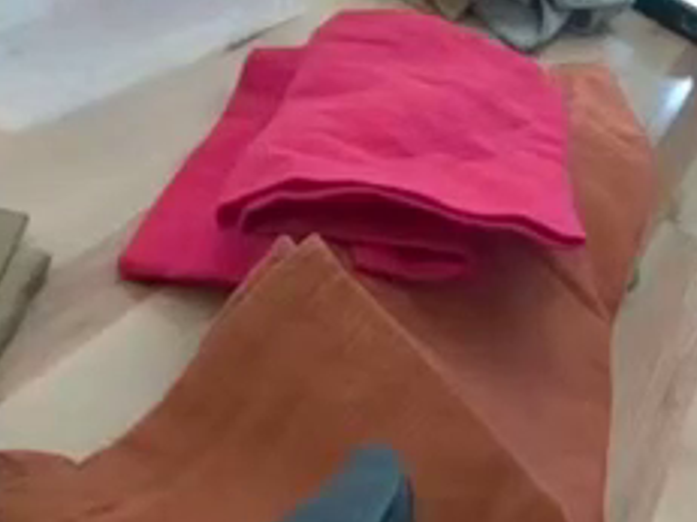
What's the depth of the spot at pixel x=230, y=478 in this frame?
24.1 centimeters
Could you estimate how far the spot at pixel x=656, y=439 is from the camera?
34.3 centimeters
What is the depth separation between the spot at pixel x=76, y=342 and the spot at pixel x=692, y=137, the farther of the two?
27.9 centimeters
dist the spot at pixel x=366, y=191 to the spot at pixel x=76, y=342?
9.5 centimeters
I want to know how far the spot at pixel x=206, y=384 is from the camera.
24.9 centimeters
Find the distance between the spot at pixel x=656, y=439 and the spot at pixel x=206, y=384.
17.7 centimeters
